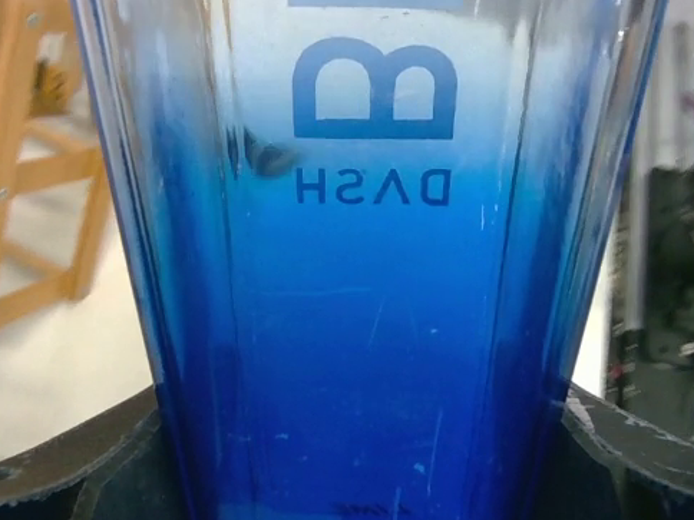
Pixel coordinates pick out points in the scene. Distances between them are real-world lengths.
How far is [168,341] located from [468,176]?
47 millimetres

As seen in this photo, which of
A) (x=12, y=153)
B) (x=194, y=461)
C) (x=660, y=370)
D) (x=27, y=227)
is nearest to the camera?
(x=194, y=461)

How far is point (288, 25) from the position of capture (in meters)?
0.068

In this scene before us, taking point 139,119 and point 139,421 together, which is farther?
point 139,421

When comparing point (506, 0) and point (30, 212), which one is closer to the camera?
point (506, 0)

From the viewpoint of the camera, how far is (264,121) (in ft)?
0.238

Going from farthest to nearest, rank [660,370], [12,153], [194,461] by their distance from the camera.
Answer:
[660,370], [12,153], [194,461]

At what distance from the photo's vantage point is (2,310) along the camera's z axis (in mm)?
441

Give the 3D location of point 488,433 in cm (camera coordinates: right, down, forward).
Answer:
(2.1, 2.6, 9.0)

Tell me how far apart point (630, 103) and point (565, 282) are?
0.024 metres

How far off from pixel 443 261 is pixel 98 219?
1.484 feet

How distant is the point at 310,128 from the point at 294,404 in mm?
40

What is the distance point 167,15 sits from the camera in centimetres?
6.8

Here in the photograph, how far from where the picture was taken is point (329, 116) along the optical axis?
0.072m

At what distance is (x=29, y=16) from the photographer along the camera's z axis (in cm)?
34.4

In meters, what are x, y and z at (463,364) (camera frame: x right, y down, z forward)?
(0.016, 0.015, 0.085)

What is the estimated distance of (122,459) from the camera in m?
0.085

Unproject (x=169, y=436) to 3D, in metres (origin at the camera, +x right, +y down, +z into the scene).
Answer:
(-0.028, 0.028, 0.098)

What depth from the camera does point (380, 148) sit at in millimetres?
73

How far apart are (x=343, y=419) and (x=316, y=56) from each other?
0.053 meters

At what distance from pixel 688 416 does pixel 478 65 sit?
0.512m

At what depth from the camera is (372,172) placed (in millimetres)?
75

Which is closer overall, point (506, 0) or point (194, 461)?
point (506, 0)
